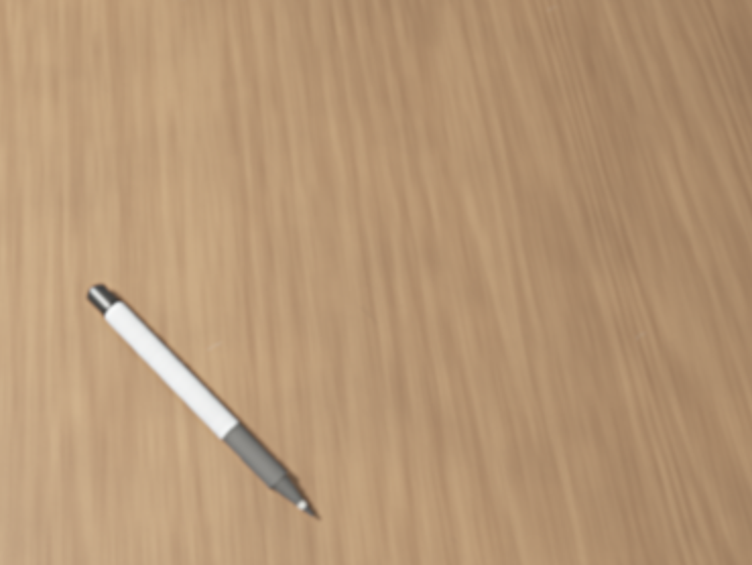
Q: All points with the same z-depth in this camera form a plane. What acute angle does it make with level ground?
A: 32 deg.
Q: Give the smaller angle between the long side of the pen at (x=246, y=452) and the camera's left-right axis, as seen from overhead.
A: 43 deg.
